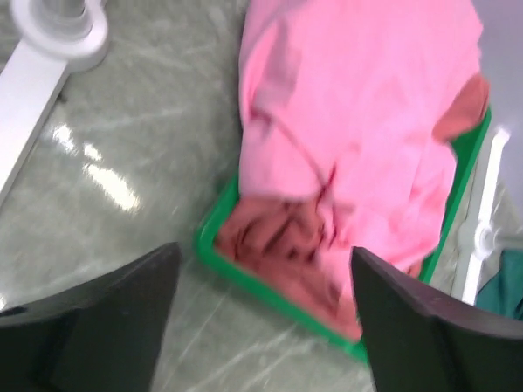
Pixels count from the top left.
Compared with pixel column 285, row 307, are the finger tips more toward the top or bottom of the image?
top
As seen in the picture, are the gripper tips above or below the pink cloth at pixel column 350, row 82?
below
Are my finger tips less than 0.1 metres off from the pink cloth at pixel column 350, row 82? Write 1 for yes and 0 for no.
0
